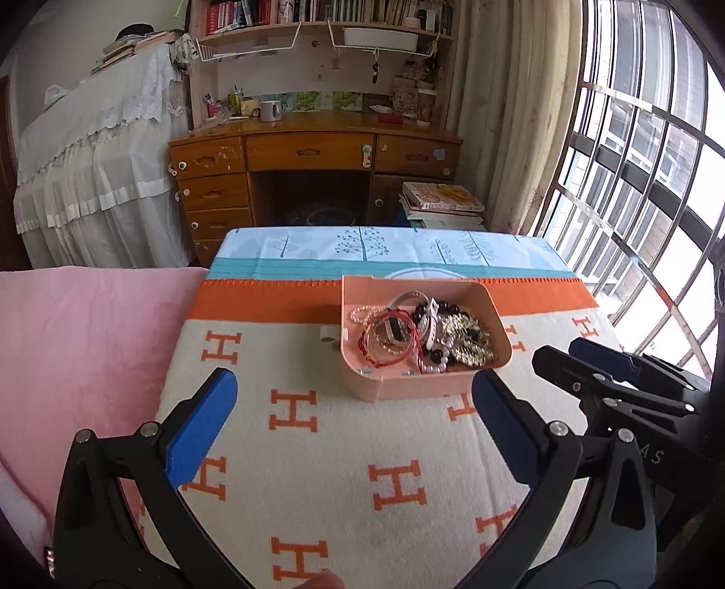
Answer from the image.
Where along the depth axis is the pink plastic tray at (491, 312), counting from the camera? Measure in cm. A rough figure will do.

About 30 cm

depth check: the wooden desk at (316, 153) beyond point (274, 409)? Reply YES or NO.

YES

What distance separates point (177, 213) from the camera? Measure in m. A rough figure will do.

About 1.12 m

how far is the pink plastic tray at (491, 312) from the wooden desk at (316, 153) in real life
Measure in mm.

About 894 mm

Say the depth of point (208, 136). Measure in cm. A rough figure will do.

About 85 cm

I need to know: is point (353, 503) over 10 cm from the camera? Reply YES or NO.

YES

